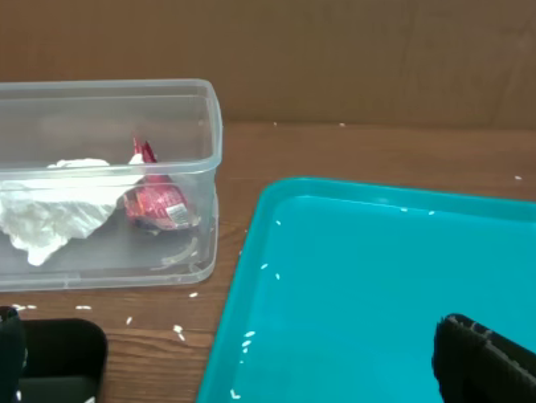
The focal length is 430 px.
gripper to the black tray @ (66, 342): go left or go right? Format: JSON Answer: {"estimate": "left"}
